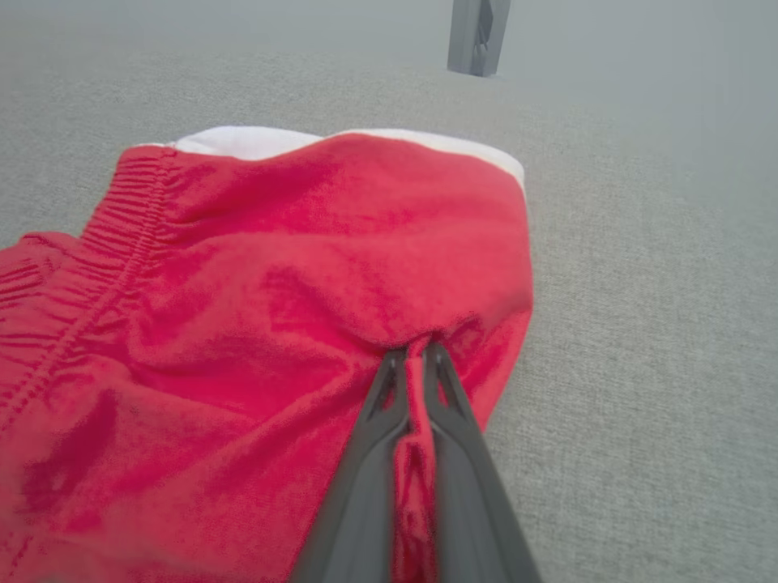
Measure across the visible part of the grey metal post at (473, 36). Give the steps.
Physical size ≈ 6.9 cm
Edge pixels: (451, 34), (502, 39)
Size in pixels = sqrt((502 - 451)^2 + (39 - 34)^2) = 51 px
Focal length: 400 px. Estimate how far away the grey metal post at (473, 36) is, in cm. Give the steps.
Depth = focal length * physical size / size in pixels = 400 * 6.9 / 51 = 54.1 cm
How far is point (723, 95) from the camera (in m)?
0.50
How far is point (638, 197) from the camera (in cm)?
21.2
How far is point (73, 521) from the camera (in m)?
0.11
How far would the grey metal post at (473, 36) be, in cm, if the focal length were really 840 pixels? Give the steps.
Depth = focal length * physical size / size in pixels = 840 * 6.9 / 51 = 113.6 cm
